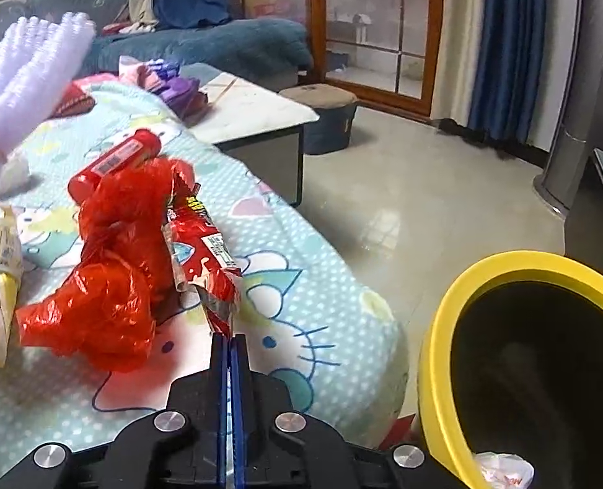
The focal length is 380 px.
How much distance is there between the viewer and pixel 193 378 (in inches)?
3.70

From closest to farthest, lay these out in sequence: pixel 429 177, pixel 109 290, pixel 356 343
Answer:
pixel 109 290 < pixel 356 343 < pixel 429 177

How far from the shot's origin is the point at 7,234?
0.176 m

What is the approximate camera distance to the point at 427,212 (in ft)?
4.347

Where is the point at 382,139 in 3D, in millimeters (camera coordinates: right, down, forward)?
(411, -509, 1799)

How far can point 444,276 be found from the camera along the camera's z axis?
3.519 feet

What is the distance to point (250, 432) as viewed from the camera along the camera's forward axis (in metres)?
0.075

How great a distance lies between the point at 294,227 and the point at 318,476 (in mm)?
215

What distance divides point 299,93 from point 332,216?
0.630 m

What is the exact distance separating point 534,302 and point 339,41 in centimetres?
234.3

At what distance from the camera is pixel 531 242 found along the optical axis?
1.228m

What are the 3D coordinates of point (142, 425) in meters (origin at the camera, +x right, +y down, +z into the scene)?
(-0.033, 0.040, 0.070)

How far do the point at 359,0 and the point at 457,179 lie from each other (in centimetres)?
131.1

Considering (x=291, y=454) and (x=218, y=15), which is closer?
(x=291, y=454)

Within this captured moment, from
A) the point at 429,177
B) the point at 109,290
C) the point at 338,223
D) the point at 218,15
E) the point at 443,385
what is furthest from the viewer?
the point at 218,15

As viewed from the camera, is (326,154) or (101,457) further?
(326,154)

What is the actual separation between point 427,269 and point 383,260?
0.138m

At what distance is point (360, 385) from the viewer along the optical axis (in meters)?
0.168

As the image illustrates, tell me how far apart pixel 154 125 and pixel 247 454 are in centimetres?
37.6

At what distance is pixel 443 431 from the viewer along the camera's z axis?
190mm

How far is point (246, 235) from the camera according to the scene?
9.20 inches

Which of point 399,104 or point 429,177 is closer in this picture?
point 429,177

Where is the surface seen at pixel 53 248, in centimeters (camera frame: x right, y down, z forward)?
(-16.6, 0.2, 21.7)
